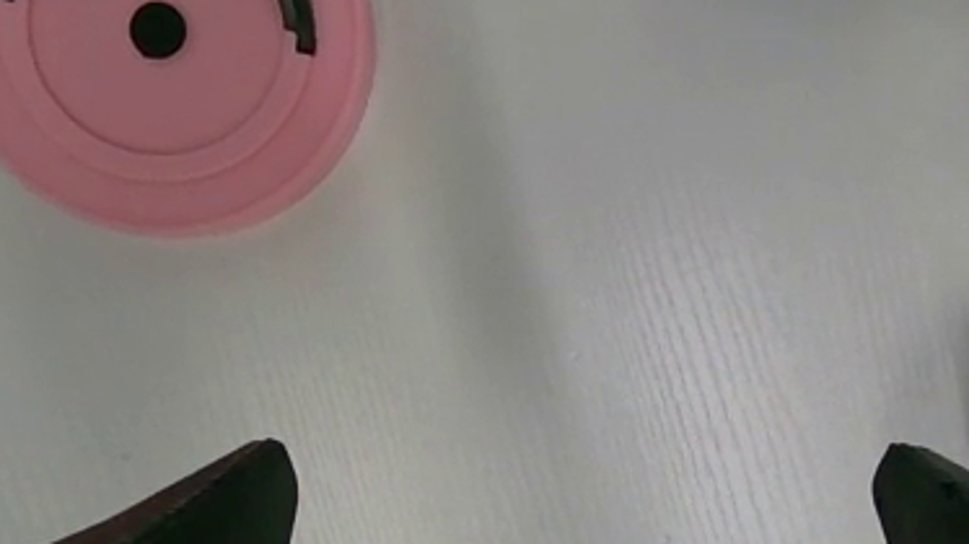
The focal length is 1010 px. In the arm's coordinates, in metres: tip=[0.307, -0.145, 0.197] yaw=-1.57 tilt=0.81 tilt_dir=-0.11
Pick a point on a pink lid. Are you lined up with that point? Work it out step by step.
Pink lid: pixel (154, 11)
Spot straight below the gripper: (531, 359)
Error right in the image: about -0.114 m
Error up in the image: about 0.104 m
Image right, in the arm's axes = (cos(yaw), sin(yaw)) = (cos(-1.57), sin(-1.57)) = (0.001, -1.000)
Image up, in the arm's axes = (-sin(yaw), cos(yaw)) = (1.000, 0.001)
Move = error right * image right + error up * image up = -0.114 * (0.001, -1.000) + 0.104 * (1.000, 0.001) = (0.104, 0.114) m
New position = tip + move = (0.307, -0.145) + (0.104, 0.114) = (0.411, -0.031) m
Distance to move = sqrt(0.104^2 + 0.114^2) = 0.154 m
Lined up (within 0.02 m)? 0.154 >= 0.02, so no
